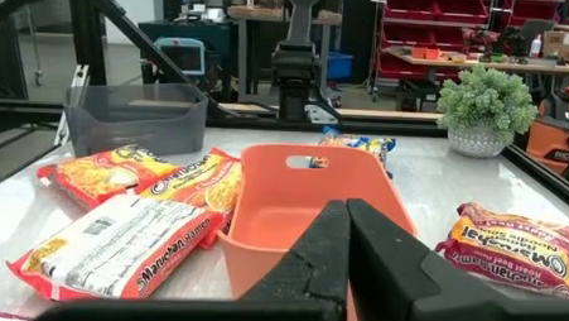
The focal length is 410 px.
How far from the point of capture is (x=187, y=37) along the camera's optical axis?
8.547 ft

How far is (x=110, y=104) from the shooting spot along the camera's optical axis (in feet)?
2.17

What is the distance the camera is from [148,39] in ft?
2.31

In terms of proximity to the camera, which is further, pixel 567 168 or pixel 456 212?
pixel 567 168

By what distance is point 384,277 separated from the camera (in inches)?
2.75

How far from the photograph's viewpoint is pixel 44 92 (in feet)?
11.91

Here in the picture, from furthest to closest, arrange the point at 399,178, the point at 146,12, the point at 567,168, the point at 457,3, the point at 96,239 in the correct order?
1. the point at 146,12
2. the point at 457,3
3. the point at 567,168
4. the point at 399,178
5. the point at 96,239

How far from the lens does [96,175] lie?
0.46m

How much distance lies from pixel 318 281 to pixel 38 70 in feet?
16.23

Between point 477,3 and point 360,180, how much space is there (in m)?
4.48

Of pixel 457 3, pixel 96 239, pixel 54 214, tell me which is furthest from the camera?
pixel 457 3

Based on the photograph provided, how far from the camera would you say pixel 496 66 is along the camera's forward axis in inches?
111.63

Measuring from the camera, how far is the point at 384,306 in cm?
7.1

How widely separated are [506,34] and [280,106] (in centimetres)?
316.0

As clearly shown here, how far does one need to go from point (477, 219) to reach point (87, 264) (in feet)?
1.17

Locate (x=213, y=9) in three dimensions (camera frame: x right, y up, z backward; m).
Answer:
(-0.468, 1.003, -2.695)

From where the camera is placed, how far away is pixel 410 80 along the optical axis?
3.10 m

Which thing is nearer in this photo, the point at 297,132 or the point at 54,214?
the point at 54,214

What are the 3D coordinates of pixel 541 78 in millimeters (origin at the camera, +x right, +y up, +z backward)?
(2174, 687, -3301)

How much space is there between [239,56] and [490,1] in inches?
114.51

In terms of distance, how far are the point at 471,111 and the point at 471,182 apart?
109 mm

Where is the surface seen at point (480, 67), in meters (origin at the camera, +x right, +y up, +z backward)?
(0.315, 0.149, -0.635)

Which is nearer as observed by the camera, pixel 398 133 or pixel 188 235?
pixel 188 235
